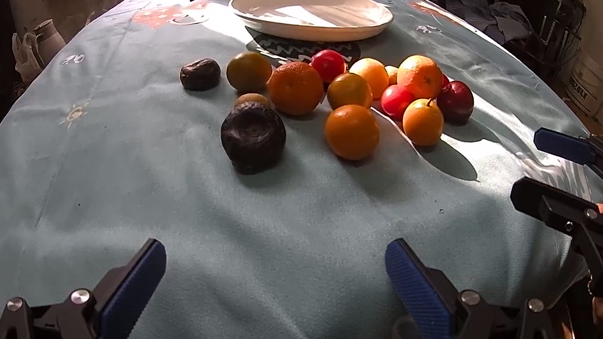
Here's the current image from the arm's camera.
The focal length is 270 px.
Measuring each object's horizontal distance from the right edge of the image, which is farther, the dark wrinkled fruit at (253,135) or the small orange fruit at (349,89)?
the dark wrinkled fruit

Which appears later when sweeping across the photo from right to left, the small orange fruit at (349,89) or the dark wrinkled fruit at (253,135)?
the dark wrinkled fruit

